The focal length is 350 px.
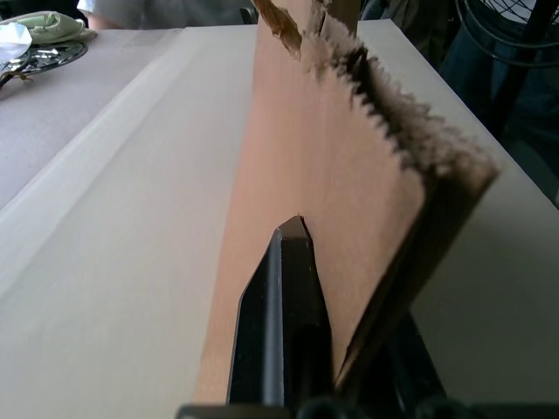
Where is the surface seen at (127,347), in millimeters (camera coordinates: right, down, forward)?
(-73, 65, 162)

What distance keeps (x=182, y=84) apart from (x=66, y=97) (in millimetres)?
127

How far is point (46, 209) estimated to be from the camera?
9.17 inches

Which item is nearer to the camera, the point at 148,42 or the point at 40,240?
the point at 40,240

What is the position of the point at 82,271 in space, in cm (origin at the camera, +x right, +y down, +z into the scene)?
(-11.3, 3.5, 19.4)

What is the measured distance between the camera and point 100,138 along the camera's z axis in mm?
305

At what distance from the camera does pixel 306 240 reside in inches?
2.88

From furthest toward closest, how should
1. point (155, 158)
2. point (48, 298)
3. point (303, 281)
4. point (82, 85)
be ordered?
1. point (82, 85)
2. point (155, 158)
3. point (48, 298)
4. point (303, 281)

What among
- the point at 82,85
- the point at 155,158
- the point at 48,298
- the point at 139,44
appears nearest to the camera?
the point at 48,298

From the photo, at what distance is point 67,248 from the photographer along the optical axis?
20.7cm

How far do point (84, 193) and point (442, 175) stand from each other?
0.261m

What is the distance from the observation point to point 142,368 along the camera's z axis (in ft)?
0.507

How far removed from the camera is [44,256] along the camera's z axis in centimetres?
20.2

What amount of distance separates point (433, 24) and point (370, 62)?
101.0cm

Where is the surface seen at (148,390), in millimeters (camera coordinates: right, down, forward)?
(-57, 78, 148)

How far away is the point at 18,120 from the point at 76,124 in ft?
0.220

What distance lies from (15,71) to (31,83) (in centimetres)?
4.8

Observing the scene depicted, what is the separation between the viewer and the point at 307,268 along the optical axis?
67mm

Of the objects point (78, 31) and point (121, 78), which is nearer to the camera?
point (121, 78)

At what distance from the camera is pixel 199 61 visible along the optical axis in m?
0.448

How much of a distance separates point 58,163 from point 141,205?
0.321 ft

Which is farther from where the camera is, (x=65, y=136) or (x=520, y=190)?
(x=65, y=136)

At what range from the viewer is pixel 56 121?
1.086 ft
